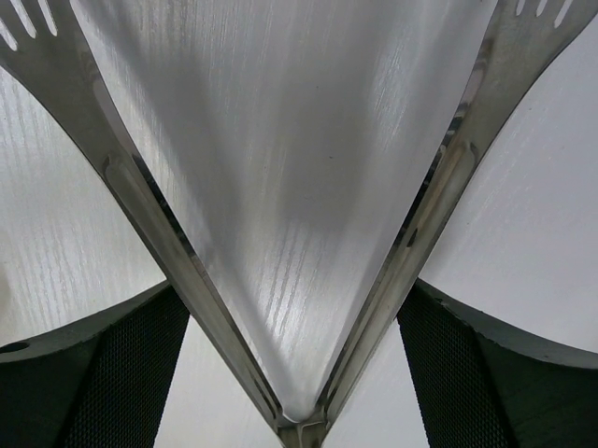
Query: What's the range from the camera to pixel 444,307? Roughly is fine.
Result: ~10 cm
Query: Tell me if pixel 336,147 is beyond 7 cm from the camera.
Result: yep
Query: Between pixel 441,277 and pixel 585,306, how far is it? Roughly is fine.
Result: ~7 cm
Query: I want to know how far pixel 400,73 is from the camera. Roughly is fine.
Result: ~10 cm
